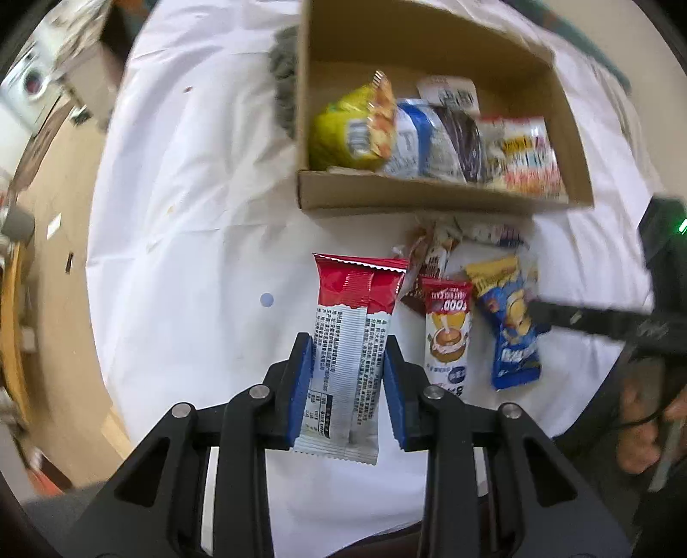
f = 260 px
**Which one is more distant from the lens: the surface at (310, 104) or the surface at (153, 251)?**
the surface at (310, 104)

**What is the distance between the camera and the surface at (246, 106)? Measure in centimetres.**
23.5 centimeters

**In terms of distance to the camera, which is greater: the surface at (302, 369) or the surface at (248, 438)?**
the surface at (302, 369)

